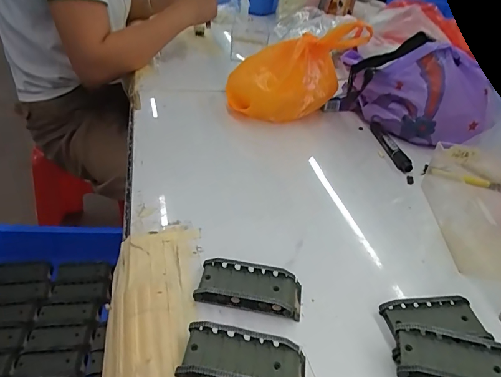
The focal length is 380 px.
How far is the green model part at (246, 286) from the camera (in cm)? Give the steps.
Edges: (201, 277), (301, 297)
Real size across the view ≈ 9.7 cm
Size in pixels = sqrt((301 - 201)^2 + (297 - 277)^2) = 102 px
Distance from the camera = focal length * real size / size in pixels = 380 * 9.7 / 102 = 36.1 cm
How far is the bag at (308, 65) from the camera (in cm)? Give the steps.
Edges: (225, 85), (371, 38)
Real size across the view ≈ 25.5 cm
Size in pixels = sqrt((371 - 225)^2 + (85 - 38)^2) = 153 px
Distance from the camera = focal length * real size / size in pixels = 380 * 25.5 / 153 = 63.3 cm
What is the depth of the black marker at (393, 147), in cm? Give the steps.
Edges: (370, 124), (410, 171)
Real size across the view ≈ 10.4 cm
Size in pixels = sqrt((410 - 370)^2 + (171 - 124)^2) = 62 px
Distance from the camera = focal length * real size / size in pixels = 380 * 10.4 / 62 = 63.7 cm
